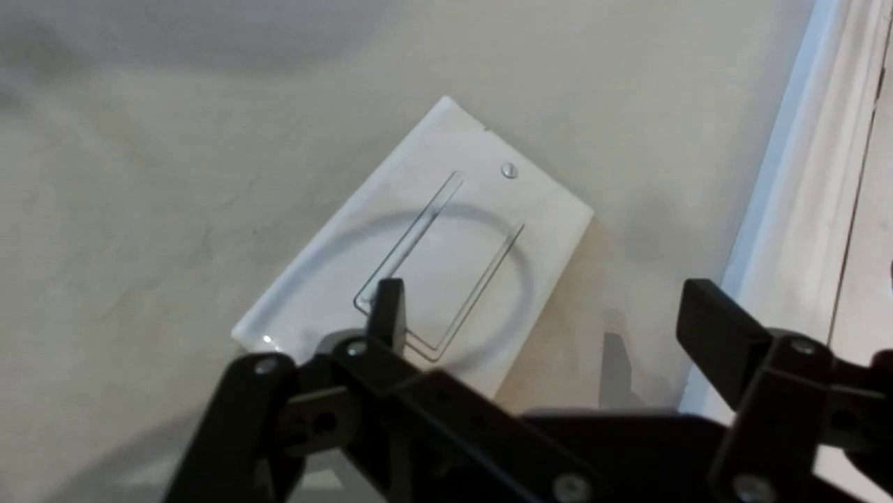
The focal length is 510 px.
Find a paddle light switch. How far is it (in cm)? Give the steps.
Position in the image: (454, 259)
Edges: (335, 213), (516, 356)
Span in pixels = sqrt((516 - 335)^2 + (356 - 213)^2) = 231 px
True span: about 8.1 cm
Distance = focal length * true span / span in pixels = 510 * 8.1 / 231 = 17.9 cm
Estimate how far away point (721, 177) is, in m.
0.26
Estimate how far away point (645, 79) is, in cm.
26.3
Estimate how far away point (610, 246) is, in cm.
21.6
